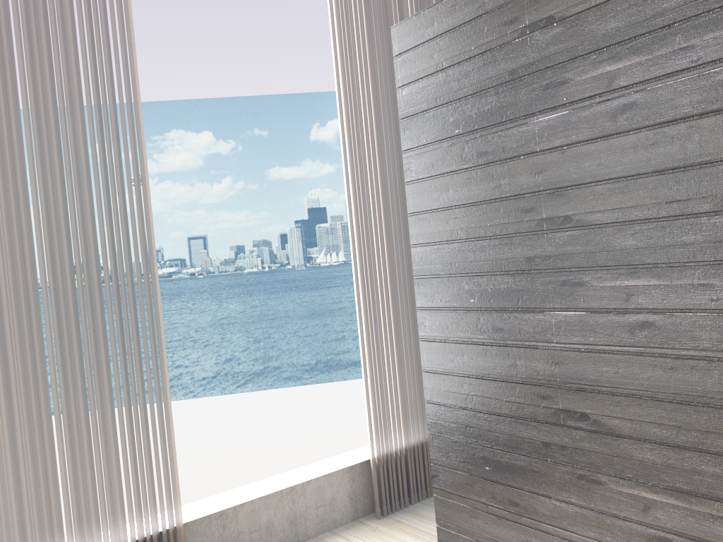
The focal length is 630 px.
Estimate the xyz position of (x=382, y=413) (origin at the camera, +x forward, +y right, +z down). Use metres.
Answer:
(3.02, 0.10, 0.69)

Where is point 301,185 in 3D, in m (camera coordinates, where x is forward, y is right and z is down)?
(31.53, -3.00, -4.32)

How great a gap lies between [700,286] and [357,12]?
206 centimetres

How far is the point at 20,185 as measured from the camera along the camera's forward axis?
2082mm

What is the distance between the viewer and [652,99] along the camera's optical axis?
1.71 meters

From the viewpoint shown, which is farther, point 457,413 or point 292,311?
point 292,311

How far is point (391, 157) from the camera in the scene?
10.1 feet

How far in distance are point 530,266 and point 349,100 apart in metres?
1.33

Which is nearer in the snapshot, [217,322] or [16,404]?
[16,404]

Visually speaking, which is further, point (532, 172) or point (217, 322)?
point (217, 322)

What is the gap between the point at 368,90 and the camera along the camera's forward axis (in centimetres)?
302

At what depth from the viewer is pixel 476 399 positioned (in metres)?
2.31

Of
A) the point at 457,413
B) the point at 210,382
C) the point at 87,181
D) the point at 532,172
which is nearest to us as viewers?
the point at 532,172

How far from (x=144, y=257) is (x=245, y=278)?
29.3 meters

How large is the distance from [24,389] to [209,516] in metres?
0.90

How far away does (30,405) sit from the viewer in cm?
211

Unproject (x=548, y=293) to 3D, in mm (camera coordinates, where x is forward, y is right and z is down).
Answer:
(2021, 605, 74)

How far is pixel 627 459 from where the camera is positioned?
186 centimetres

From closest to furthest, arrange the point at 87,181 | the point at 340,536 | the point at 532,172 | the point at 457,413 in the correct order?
the point at 532,172 < the point at 87,181 < the point at 457,413 < the point at 340,536

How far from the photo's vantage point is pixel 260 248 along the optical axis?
1232 inches

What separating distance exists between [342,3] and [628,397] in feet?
7.04

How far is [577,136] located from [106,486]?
1.97 meters

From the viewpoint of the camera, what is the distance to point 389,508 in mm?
2983
